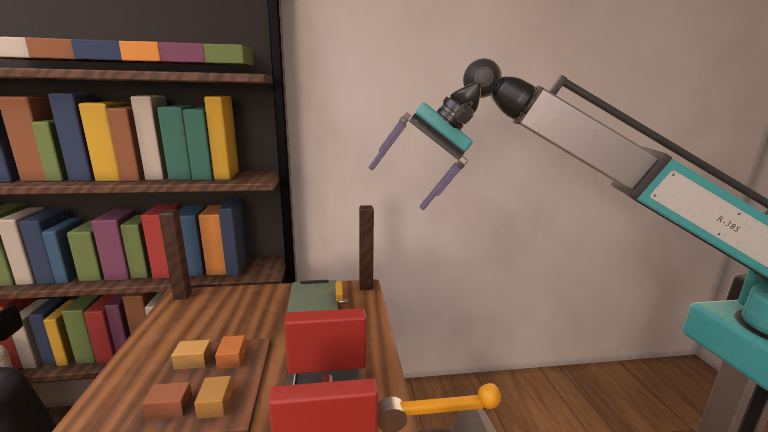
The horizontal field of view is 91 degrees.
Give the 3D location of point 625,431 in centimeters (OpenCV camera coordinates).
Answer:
(116.0, 103.5, 182.4)

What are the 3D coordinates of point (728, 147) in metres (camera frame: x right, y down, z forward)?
(1.769, -0.352, 1.949)

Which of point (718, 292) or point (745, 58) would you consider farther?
point (718, 292)

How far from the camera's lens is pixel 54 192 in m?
1.28

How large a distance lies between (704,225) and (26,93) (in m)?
2.08

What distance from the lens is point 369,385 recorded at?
0.65 metres

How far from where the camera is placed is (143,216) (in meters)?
1.40

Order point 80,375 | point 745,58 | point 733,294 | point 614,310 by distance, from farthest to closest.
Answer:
1. point 614,310
2. point 745,58
3. point 80,375
4. point 733,294

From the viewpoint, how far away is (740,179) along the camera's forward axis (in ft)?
6.63

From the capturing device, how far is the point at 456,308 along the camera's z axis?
6.678ft

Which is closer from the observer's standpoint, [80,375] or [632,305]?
[80,375]

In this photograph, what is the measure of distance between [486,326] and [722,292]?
1.41 m

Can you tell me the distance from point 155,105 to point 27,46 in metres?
0.37

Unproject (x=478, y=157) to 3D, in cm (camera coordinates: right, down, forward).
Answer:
(44.5, -27.5, 178.7)

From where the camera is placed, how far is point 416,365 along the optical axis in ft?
6.95

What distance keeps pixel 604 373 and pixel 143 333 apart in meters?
2.33

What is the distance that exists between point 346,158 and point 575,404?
1723mm

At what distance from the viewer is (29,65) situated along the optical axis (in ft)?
4.46

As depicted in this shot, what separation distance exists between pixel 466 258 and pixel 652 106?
3.769 feet

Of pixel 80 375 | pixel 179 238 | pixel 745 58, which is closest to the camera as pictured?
pixel 179 238

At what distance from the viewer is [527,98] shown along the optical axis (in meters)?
0.71

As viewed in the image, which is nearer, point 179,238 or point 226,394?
point 226,394

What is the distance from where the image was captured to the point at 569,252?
2020 mm
